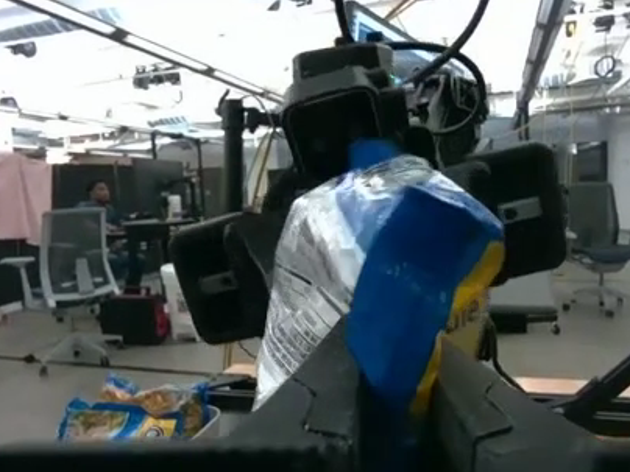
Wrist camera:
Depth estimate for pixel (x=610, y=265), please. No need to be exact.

4.09 meters.

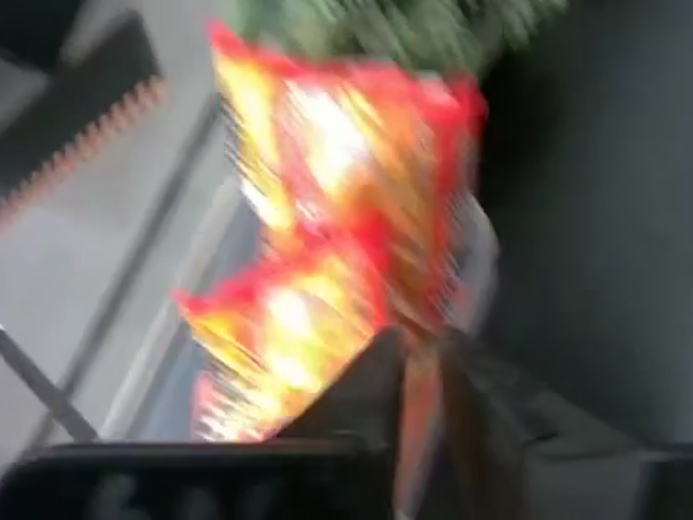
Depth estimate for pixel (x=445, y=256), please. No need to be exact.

0.17 meters.

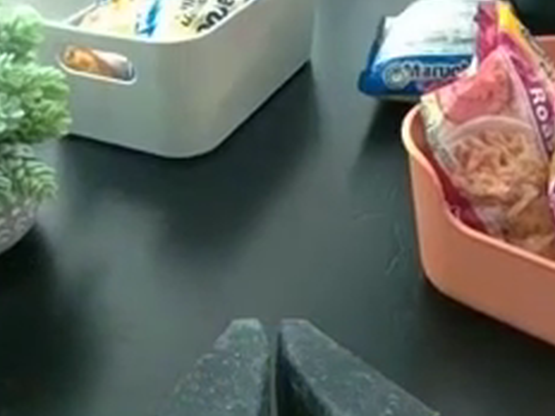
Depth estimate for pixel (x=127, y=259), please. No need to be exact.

0.40 meters.

